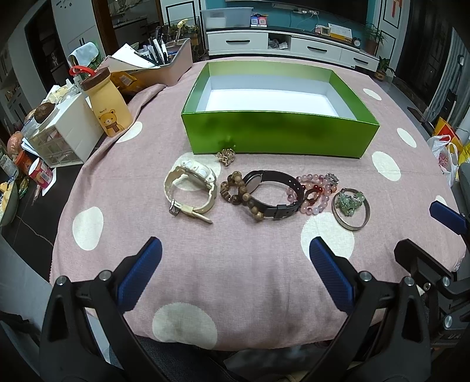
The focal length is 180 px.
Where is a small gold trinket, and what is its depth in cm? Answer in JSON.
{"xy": [225, 156], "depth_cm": 24.1}
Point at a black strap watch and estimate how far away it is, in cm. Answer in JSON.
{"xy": [275, 191], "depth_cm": 22.2}
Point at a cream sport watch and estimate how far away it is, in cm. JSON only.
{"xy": [191, 188], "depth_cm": 22.9}
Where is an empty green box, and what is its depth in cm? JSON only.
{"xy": [279, 134], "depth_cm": 22.2}
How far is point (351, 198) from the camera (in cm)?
19.8
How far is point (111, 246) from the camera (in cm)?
18.4
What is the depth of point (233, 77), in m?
0.336
